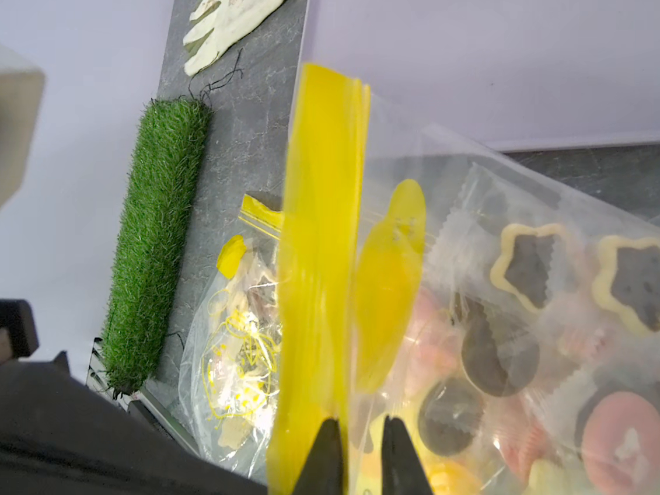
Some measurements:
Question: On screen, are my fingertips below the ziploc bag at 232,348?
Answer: Yes.

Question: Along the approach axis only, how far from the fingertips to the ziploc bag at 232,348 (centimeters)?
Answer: The remaining forward travel before the fingers are even with the ziploc bag at 232,348 is 18.8cm.

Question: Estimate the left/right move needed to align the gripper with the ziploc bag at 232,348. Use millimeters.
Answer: The lateral move that lines the hand up with the ziploc bag at 232,348 is 107mm left.

